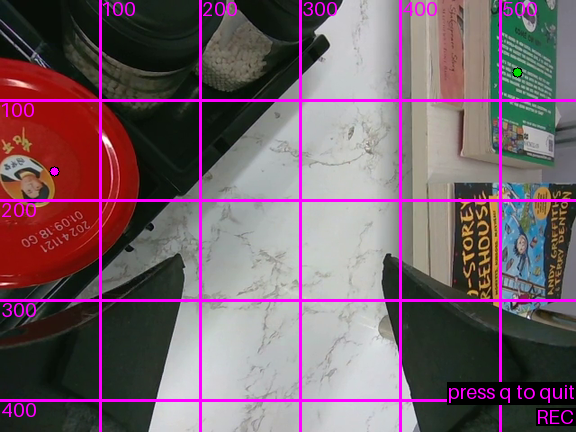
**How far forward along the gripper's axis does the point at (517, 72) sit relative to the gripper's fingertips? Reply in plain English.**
That'd be 8.7 in.

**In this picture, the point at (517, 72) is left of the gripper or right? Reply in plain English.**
My answer: right.

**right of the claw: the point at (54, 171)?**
no

